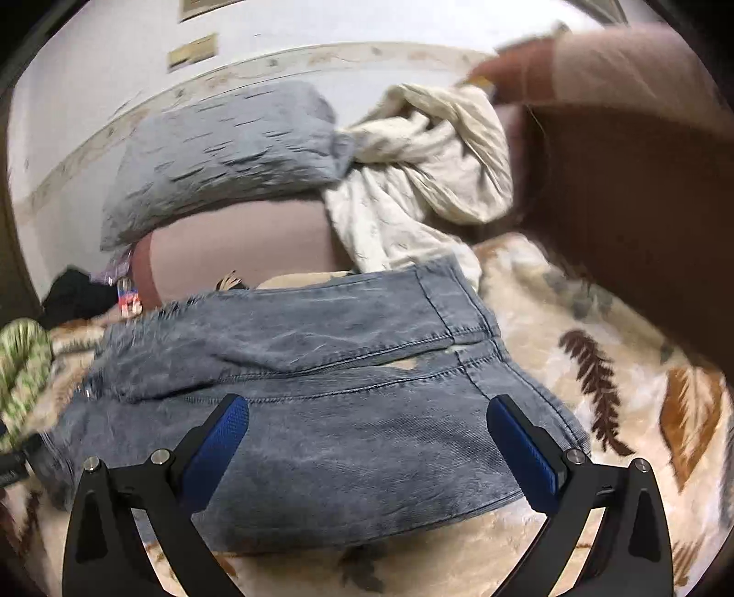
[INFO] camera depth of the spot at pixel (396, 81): 0.609 meters
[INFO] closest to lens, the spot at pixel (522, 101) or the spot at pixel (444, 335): the spot at pixel (444, 335)
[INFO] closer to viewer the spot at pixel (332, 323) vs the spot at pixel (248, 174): the spot at pixel (332, 323)
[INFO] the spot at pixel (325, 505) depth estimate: 0.173 meters
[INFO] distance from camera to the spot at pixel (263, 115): 0.458 meters
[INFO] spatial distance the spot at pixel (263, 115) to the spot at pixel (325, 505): 0.662 meters
